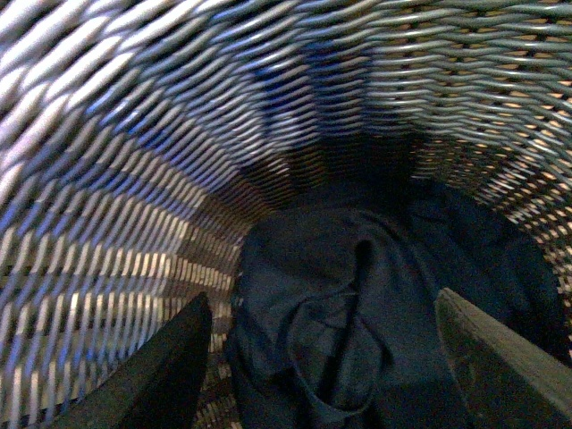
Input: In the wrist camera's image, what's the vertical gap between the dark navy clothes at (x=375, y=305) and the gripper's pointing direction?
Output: 3.9 inches down.
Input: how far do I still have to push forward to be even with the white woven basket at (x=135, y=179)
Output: 4.3 inches.
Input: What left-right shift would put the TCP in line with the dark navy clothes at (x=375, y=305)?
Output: 2.0 inches to the right.
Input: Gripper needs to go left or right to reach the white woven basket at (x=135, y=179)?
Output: Left.
